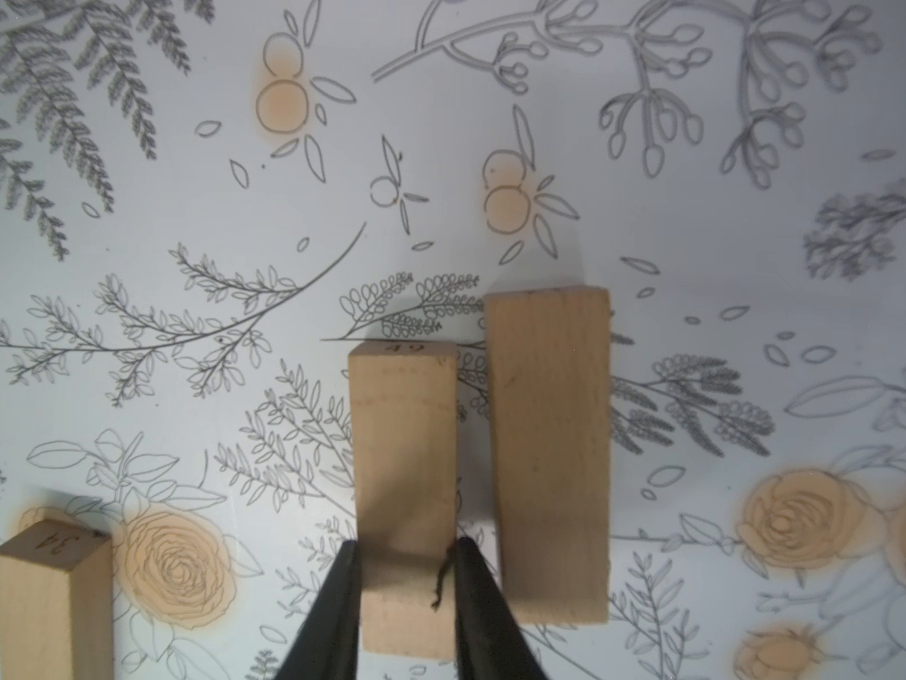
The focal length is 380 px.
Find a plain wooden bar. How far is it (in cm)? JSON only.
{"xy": [550, 378], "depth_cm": 8.4}
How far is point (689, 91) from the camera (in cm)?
8.3
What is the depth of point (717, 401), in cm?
9.5
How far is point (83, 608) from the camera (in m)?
0.114
